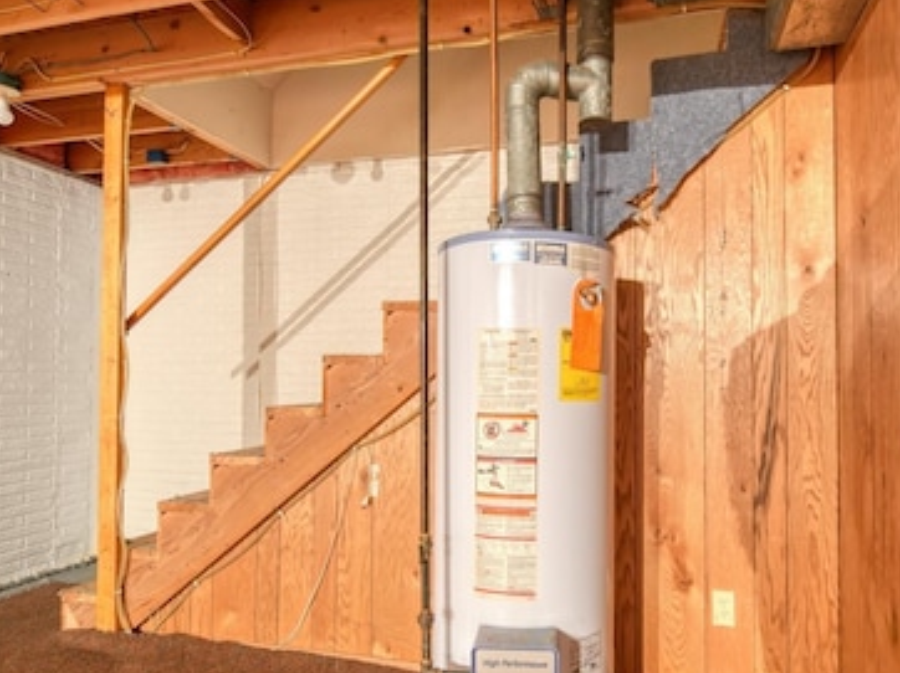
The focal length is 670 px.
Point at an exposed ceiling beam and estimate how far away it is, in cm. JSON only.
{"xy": [272, 31], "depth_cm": 229.6}
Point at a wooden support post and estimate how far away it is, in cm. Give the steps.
Pixel: (113, 353)
Edge pixels: (108, 632), (118, 85)
Apparent size = √((118 − 108)² + (632 − 85)²) = 547 px
Physical size ≈ 198.2 cm
Depth = focal length × physical size ÷ apparent size = 670 × 198.2 ÷ 547 = 242.8 cm
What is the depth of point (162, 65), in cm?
238.2
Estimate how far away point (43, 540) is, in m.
3.110
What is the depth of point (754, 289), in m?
1.903
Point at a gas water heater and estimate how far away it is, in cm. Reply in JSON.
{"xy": [525, 520], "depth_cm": 151.1}
